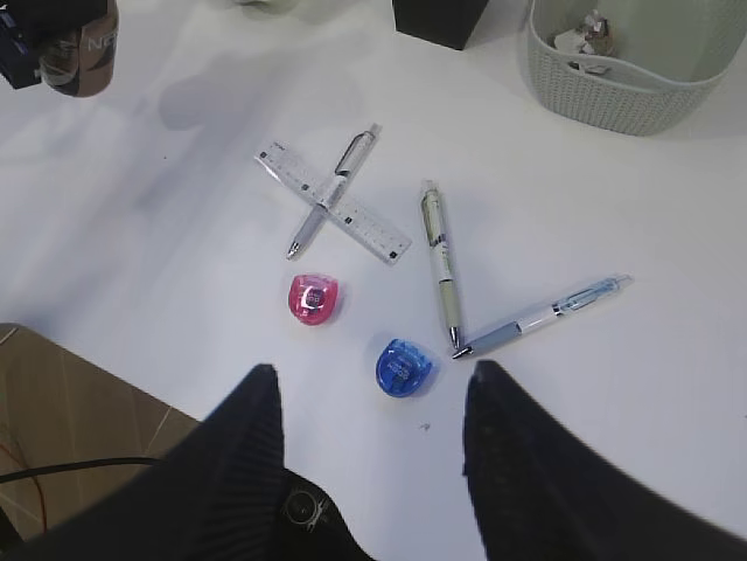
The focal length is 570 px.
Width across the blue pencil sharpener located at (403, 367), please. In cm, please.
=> Around 4.2 centimetres across.
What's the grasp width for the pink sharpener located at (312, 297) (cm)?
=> Probably around 3.8 centimetres.
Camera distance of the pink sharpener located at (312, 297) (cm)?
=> The camera is 46.3 centimetres from the pink sharpener located at (312, 297).
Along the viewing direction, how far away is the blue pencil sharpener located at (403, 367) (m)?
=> Looks like 0.432 metres.
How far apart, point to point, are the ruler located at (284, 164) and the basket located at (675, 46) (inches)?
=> My estimate is 14.3 inches.
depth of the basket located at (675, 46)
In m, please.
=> I'd say 0.514 metres.
